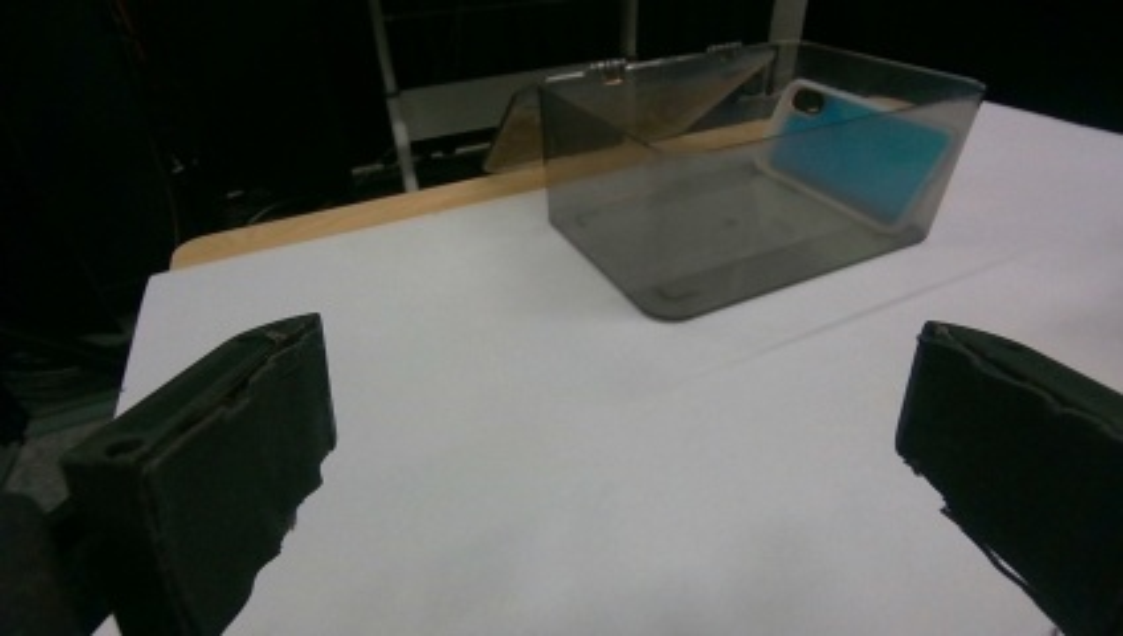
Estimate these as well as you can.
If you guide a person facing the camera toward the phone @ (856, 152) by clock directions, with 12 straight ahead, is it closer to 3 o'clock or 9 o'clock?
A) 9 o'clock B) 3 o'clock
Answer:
A)
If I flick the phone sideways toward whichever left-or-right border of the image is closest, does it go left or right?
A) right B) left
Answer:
A)
